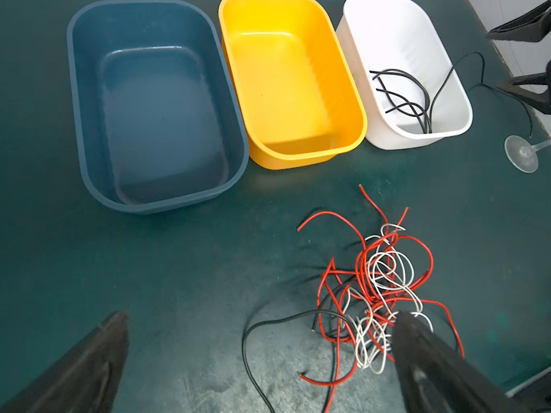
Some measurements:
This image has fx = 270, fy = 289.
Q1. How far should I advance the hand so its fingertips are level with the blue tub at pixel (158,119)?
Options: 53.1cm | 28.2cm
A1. 28.2cm

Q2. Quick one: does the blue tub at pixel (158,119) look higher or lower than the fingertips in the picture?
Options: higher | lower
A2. higher

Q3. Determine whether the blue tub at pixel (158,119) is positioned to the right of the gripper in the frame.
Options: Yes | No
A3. No

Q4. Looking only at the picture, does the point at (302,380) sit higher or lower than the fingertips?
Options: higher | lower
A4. lower

